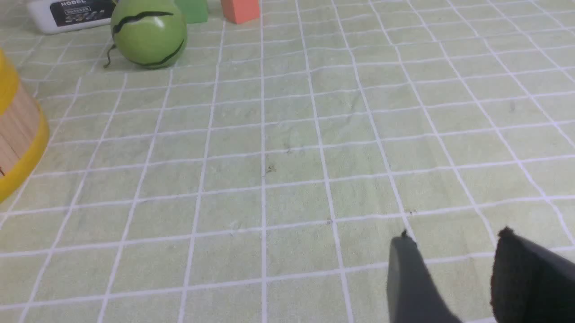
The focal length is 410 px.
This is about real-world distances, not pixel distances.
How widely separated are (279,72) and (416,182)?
0.661 ft

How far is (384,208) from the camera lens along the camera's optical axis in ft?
0.930

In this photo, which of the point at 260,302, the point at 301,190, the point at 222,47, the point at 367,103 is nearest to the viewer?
the point at 260,302

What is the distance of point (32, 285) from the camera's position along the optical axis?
0.840 feet

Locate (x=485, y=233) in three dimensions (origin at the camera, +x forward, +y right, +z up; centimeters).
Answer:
(26.2, 12.7, -4.5)

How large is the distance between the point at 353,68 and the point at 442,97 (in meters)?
0.097

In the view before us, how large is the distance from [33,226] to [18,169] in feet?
0.179

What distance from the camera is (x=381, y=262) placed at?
0.252 metres

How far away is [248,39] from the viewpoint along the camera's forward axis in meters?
0.496

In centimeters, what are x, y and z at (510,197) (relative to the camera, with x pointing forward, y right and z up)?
(28.3, 15.4, -2.3)

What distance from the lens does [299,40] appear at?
0.484 metres

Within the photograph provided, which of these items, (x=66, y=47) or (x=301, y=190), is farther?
(x=66, y=47)

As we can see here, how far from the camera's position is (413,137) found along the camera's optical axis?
338 millimetres

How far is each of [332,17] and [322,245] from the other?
0.356 metres

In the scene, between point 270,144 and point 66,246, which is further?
point 270,144

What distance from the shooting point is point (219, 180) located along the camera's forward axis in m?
0.316

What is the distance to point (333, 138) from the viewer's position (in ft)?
1.130

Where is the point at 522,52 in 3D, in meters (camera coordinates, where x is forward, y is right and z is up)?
(0.425, 0.244, 0.117)

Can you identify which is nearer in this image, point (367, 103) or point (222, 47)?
point (367, 103)

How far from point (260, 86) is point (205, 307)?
0.240 m

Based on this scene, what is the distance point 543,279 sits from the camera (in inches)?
3.71

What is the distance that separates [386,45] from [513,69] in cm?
13.1

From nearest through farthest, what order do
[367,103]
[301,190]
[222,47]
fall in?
1. [301,190]
2. [367,103]
3. [222,47]
